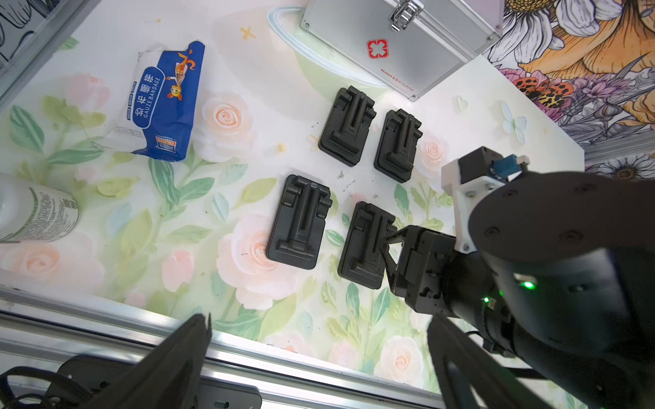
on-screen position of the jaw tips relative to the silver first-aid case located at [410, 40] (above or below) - Below.
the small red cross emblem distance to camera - 15 inches.
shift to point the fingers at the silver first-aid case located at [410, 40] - Right by 5 inches / up by 5 inches.
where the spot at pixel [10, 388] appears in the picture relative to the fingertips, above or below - Below.
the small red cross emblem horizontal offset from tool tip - Right by 4 inches.
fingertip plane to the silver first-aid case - 14 inches.
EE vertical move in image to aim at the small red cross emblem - Up.
